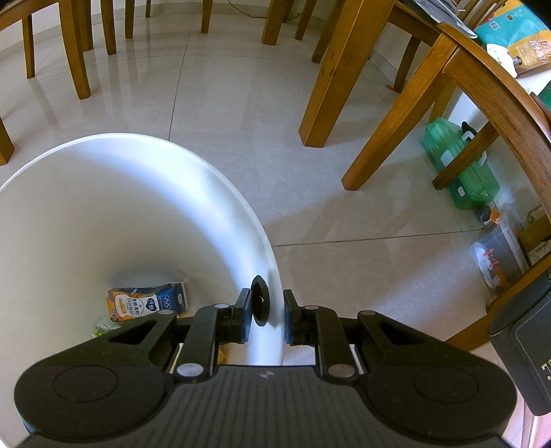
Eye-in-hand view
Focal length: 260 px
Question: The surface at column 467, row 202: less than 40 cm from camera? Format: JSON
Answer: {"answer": false}

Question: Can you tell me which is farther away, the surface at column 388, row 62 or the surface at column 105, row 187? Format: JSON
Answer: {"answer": "surface at column 388, row 62"}

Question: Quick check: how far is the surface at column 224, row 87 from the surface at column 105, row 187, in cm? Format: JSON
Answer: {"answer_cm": 62.9}

